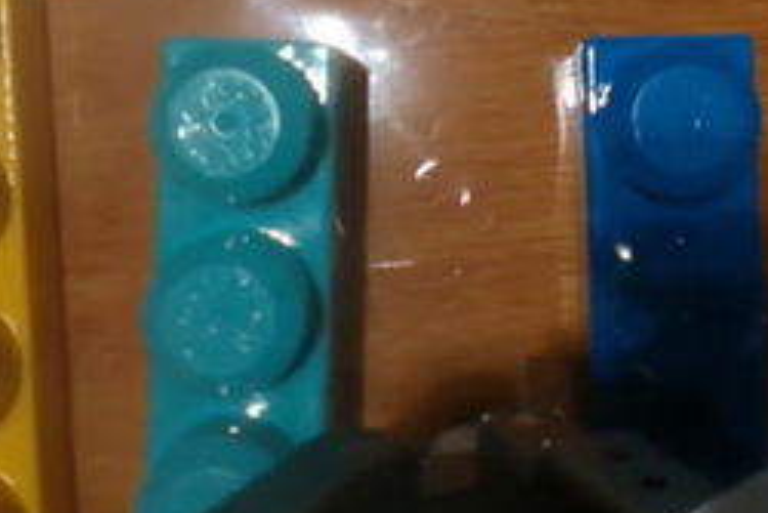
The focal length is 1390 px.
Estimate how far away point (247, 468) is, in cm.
22.5
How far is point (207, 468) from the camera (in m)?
0.22
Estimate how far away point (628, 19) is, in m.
0.29
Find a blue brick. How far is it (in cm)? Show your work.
Pixel: (668, 84)
Edges: (591, 263), (760, 258)
Span in the image = sqrt((760 - 591)**2 + (263 - 258)**2) = 169 px
True span ~ 2.9 cm
Distance = focal length * true span / span in the image = 1390 * 2.9 / 169 = 23.9 cm
